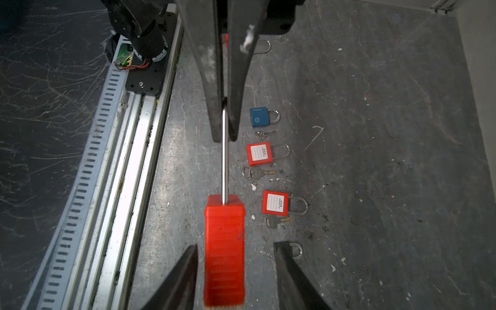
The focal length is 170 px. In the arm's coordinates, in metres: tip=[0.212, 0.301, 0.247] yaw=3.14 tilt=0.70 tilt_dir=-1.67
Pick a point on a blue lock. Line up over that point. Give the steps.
Blue lock: pixel (260, 117)
Spot straight below the gripper: (235, 254)
Error right in the image ≈ 0.070 m
Error up in the image ≈ 0.179 m
Image right, in the arm's axes = (cos(yaw), sin(yaw)) = (cos(3.14), sin(3.14)) = (-1.000, 0.002)
Image up, in the arm's axes = (-sin(yaw), cos(yaw)) = (-0.002, -1.000)
Move = error right · image right + error up · image up = 0.070 · (-1.000, 0.002) + 0.179 · (-0.002, -1.000) = (-0.070, -0.179) m
Goal = tip + move = (0.212, 0.301) + (-0.070, -0.179) = (0.142, 0.122) m
Distance to move = √((-0.070)² + (-0.179)²) = 0.192 m
Already lined up (within 0.02 m)? 0.192 ≥ 0.02, so no
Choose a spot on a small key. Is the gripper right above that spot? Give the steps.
Small key: pixel (264, 134)
Spot straight below the gripper: (235, 254)
Error right in the image ≈ 0.081 m
Error up in the image ≈ 0.148 m
Image right, in the arm's axes = (cos(yaw), sin(yaw)) = (cos(3.14), sin(3.14)) = (-1.000, 0.002)
Image up, in the arm's axes = (-sin(yaw), cos(yaw)) = (-0.002, -1.000)
Move = error right · image right + error up · image up = 0.081 · (-1.000, 0.002) + 0.148 · (-0.002, -1.000) = (-0.081, -0.148) m
Goal = tip + move = (0.212, 0.301) + (-0.081, -0.148) = (0.131, 0.153) m
Distance to move = √((-0.081)² + (-0.148)²) = 0.169 m
Lined up (within 0.02 m)? 0.169 ≥ 0.02, so no
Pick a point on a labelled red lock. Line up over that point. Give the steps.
Labelled red lock: pixel (260, 153)
Spot straight below the gripper: (235, 254)
Error right in the image ≈ 0.066 m
Error up in the image ≈ 0.106 m
Image right, in the arm's axes = (cos(yaw), sin(yaw)) = (cos(3.14), sin(3.14)) = (-1.000, 0.002)
Image up, in the arm's axes = (-sin(yaw), cos(yaw)) = (-0.002, -1.000)
Move = error right · image right + error up · image up = 0.066 · (-1.000, 0.002) + 0.106 · (-0.002, -1.000) = (-0.066, -0.106) m
Goal = tip + move = (0.212, 0.301) + (-0.066, -0.106) = (0.146, 0.195) m
Distance to move = √((-0.066)² + (-0.106)²) = 0.125 m
Already lined up (within 0.02 m)? 0.125 ≥ 0.02, so no
